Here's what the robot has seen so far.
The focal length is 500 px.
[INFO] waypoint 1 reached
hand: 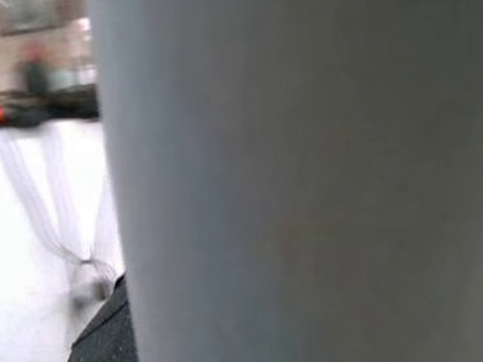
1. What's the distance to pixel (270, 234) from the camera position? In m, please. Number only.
0.046
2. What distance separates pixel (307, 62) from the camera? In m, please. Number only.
0.039
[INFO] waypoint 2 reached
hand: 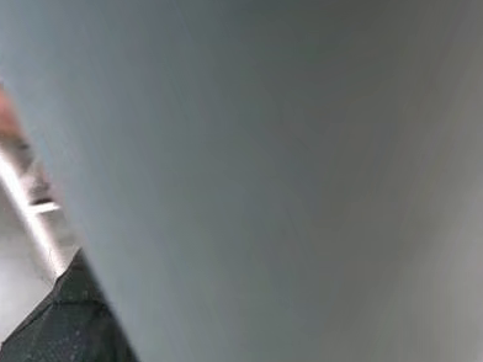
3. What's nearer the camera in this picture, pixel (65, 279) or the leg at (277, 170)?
leg at (277, 170)
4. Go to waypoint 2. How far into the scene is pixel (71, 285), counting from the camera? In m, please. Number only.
0.074
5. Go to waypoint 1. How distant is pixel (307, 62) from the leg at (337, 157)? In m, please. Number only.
0.008
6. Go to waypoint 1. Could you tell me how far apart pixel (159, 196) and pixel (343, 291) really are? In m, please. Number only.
0.020
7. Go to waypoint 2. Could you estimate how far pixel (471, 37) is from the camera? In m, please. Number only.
0.038
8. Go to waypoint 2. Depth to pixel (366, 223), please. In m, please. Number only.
0.044
